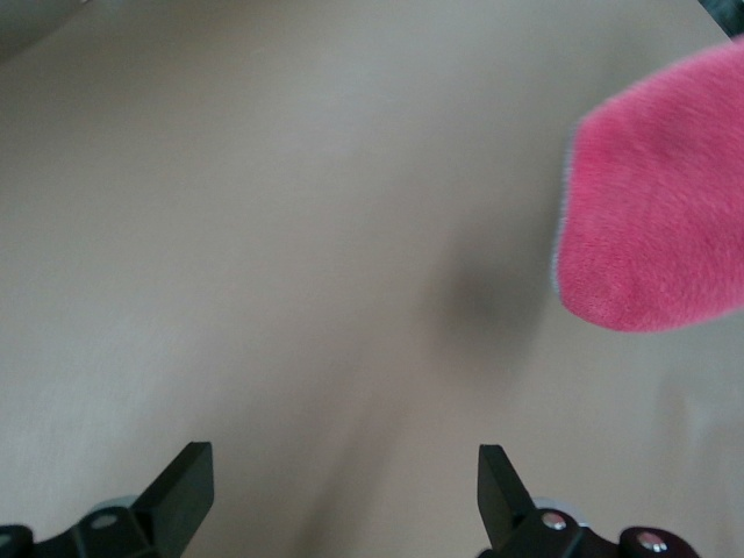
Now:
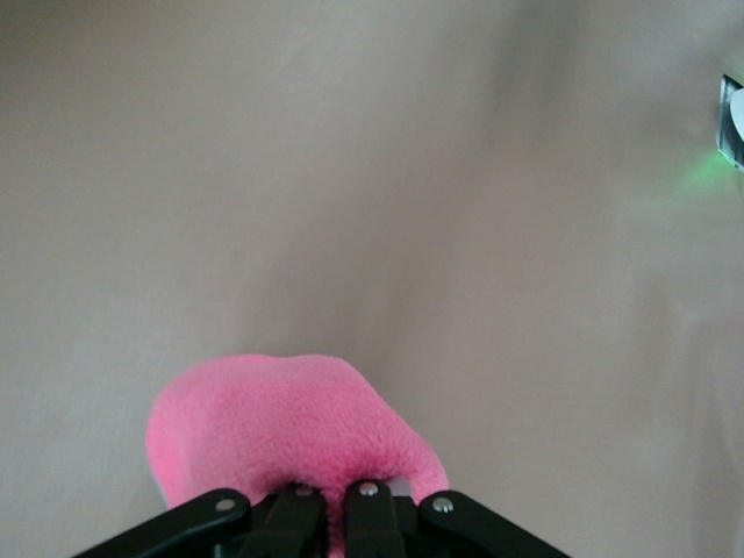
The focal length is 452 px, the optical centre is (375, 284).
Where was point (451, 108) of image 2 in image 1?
[509, 185]
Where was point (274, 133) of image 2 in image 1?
[354, 179]
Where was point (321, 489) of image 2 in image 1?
on the gripper
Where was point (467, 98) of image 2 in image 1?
[523, 178]
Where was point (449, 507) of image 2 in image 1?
on the gripper
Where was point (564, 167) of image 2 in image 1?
hidden
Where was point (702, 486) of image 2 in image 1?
out of view
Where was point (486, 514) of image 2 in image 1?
on the gripper
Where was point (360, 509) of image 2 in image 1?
on the gripper
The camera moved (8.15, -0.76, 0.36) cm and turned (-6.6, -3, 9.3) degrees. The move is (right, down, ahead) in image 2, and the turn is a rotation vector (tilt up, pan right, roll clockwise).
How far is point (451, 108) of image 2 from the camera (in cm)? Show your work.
In image 1: (509, 185)
Lens distortion: small
Without the rotation = (509, 185) rotated by (6.6, 3, -9.3) degrees = (517, 103)
Parallax in x = 517 − 451 = 66 px
Pixels from centre = 517 − 375 = 142 px
Depth = (focal length × move right − pixels from centre × move ahead) ÷ parallax = (452 × 8.15 − 142 × 0.36) ÷ 66 = (3683.8 − 51.12) ÷ 66 = 3632.68 ÷ 66 = 55.0 cm
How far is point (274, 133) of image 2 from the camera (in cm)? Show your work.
In image 1: (354, 179)
Lens distortion: small
Without the rotation = (354, 179) rotated by (6.6, 3, -9.3) degrees = (356, 126)
Parallax in x = 356 − 274 = 82 px
Pixels from centre = 356 − 375 = -19 px
Depth = (focal length × move right − pixels from centre × move ahead) ÷ parallax = (452 × 8.15 − (-19) × 0.36) ÷ 82 = (3683.8 − (-6.84)) ÷ 82 = 3690.64 ÷ 82 = 45.0 cm
